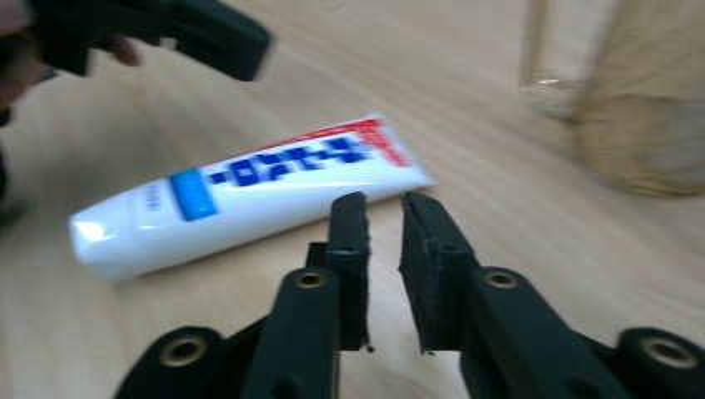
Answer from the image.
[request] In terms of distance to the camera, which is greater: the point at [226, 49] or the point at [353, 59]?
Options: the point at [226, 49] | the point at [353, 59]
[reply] the point at [353, 59]
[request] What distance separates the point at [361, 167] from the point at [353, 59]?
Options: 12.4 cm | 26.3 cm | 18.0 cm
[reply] 12.4 cm
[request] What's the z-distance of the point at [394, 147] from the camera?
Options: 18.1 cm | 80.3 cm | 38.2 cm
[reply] 18.1 cm
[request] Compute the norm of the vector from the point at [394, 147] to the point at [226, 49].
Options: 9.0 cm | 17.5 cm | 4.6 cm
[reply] 9.0 cm
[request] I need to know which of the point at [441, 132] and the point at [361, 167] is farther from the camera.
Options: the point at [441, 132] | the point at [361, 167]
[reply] the point at [441, 132]
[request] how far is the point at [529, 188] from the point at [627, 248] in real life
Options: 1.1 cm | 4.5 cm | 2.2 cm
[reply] 4.5 cm
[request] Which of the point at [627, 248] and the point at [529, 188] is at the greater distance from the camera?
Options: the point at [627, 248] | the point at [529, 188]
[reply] the point at [529, 188]
